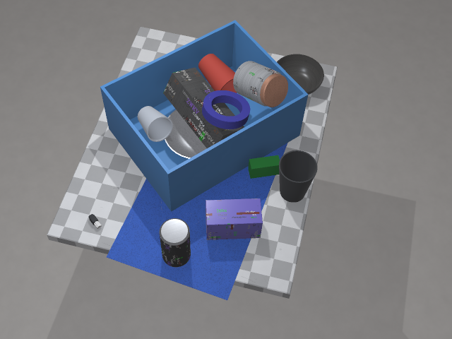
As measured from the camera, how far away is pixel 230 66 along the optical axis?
1821mm

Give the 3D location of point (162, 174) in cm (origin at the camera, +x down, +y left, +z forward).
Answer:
(1.2, 14.5, 147.7)

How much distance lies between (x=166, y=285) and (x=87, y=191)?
32.10 inches

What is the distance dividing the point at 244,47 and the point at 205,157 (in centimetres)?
38.1

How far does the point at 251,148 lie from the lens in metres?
1.590

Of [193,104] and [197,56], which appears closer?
[193,104]

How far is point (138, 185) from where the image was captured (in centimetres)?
161.3

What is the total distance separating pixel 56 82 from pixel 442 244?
5.618 feet

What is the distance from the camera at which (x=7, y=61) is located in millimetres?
2866

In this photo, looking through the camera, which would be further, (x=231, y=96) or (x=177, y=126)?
(x=177, y=126)

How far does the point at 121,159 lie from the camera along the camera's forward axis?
5.425ft

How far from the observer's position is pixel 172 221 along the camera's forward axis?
4.670 ft

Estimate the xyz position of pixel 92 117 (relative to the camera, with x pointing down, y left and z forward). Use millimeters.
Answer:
(-216, 557, 2712)

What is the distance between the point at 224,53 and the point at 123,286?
98.5 cm

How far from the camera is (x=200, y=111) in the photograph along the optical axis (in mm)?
1583

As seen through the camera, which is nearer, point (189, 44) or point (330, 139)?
point (189, 44)

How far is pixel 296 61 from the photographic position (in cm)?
181.0

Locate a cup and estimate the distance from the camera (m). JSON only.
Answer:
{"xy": [157, 127], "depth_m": 1.669}

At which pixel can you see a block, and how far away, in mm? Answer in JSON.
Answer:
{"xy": [263, 167], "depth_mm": 1599}
